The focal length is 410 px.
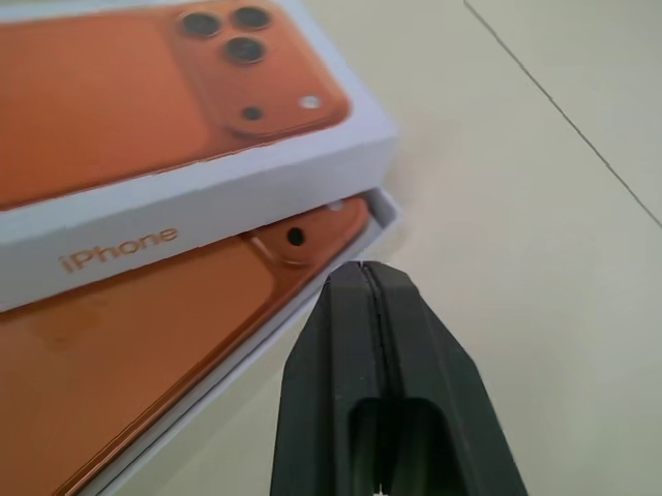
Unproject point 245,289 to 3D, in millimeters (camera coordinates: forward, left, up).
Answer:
(140, 27, -14)

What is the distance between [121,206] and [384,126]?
0.090 meters

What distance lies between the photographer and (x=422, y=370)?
61mm

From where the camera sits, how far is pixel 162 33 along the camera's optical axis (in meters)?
0.138

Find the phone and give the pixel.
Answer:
(155, 340)

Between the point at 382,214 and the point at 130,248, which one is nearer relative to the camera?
the point at 130,248

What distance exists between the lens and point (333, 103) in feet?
0.466

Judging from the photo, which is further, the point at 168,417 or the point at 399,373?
the point at 168,417

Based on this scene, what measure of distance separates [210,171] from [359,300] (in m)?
0.067

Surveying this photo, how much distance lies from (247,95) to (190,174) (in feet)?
0.119

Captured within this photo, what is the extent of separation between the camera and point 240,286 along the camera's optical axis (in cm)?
13.9

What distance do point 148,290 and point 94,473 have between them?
0.053 meters

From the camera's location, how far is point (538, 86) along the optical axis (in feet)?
0.802

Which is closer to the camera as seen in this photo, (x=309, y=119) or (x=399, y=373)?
(x=399, y=373)

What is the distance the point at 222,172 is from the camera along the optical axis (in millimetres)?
119

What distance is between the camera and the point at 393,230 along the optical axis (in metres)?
0.179

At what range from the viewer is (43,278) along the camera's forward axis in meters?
0.113

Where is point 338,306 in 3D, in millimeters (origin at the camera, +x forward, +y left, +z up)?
(72, -2, -10)

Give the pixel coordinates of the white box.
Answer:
(341, 258)
